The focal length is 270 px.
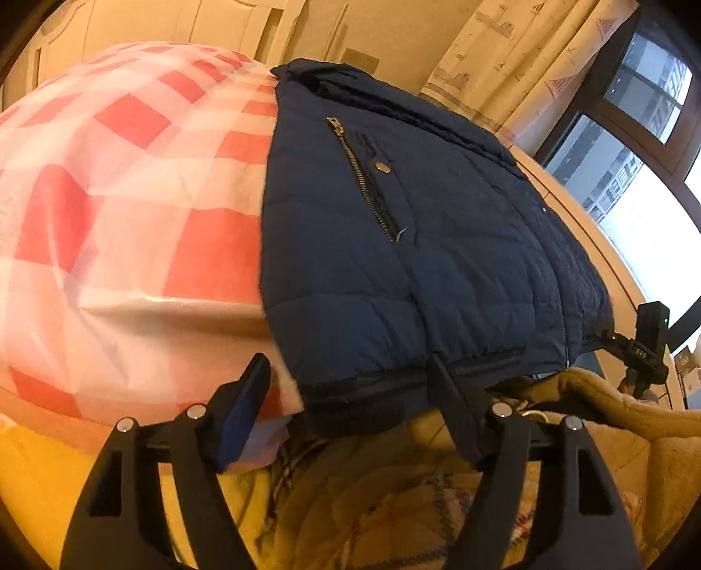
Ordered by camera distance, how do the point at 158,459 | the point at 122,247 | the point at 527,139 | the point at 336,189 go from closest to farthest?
the point at 158,459 < the point at 122,247 < the point at 336,189 < the point at 527,139

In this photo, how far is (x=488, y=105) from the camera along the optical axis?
72.8cm

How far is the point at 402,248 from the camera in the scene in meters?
0.14

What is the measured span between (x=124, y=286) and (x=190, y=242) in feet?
0.12

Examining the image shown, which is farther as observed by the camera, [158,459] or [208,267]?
[208,267]

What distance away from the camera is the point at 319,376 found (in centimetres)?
9.1

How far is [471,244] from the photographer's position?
0.17m

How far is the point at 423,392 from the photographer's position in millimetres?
106

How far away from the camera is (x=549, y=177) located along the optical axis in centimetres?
58.5

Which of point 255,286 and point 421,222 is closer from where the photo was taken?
point 255,286

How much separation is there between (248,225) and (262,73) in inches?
17.97

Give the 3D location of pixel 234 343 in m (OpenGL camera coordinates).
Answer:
(-0.045, -0.021, -0.097)

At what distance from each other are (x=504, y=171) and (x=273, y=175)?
42.7cm

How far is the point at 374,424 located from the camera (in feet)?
0.32

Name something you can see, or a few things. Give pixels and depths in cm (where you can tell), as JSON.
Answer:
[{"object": "window", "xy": [635, 145]}, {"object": "jacket", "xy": [438, 246], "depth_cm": 15.3}, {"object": "red-checked bedspread", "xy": [132, 184], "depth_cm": 10.9}]

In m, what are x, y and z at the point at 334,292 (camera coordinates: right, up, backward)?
(-0.006, -0.001, -0.106)

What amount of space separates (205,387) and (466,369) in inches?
4.55

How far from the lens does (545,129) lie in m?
0.84
